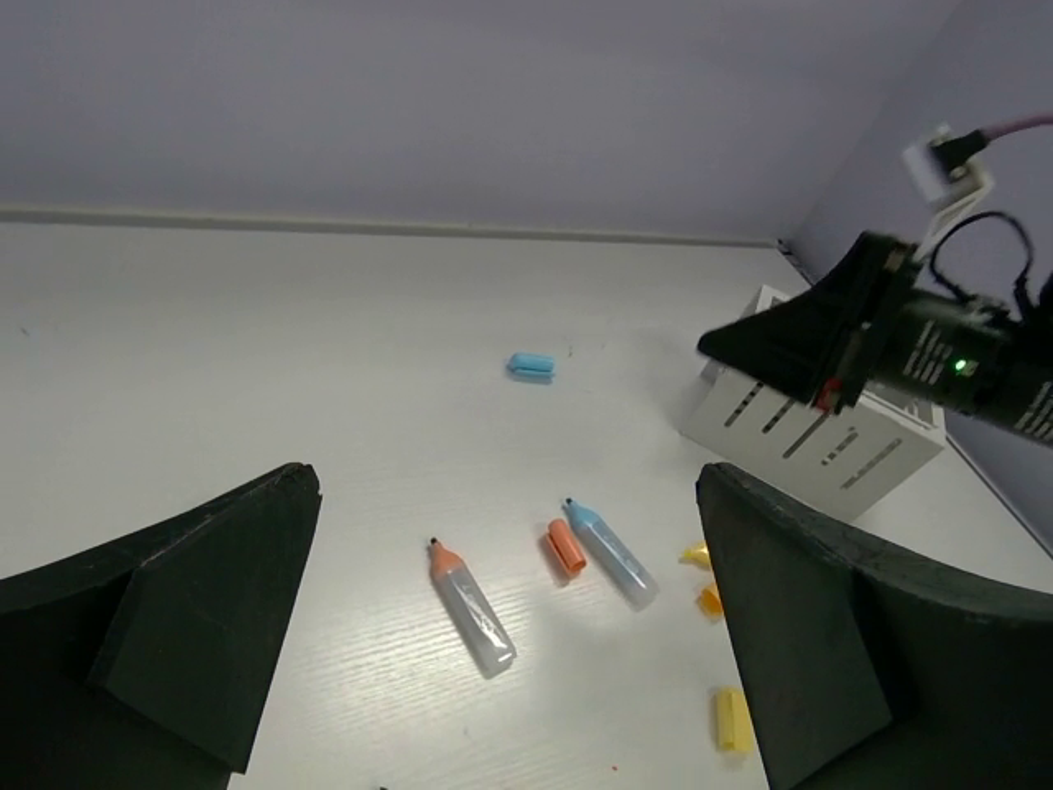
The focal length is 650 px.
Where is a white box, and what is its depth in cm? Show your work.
Location: (839, 461)
Edges: (704, 393), (914, 471)
Apparent span = √((914 - 704)² + (471 - 393)²) = 224 px
Physical span ≈ 19.1 cm
Distance = focal length · physical span / apparent span = 650 · 19.1 / 224 = 55.4 cm
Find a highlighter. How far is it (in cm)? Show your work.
Location: (484, 634)
Edges: (431, 542), (503, 668)
Apparent span = √((503 - 431)² + (668 - 542)²) = 145 px
Physical span ≈ 9.9 cm
Distance = focal length · physical span / apparent span = 650 · 9.9 / 145 = 44.4 cm
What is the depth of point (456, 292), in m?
0.67
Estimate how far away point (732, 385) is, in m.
0.57
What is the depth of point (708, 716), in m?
0.45
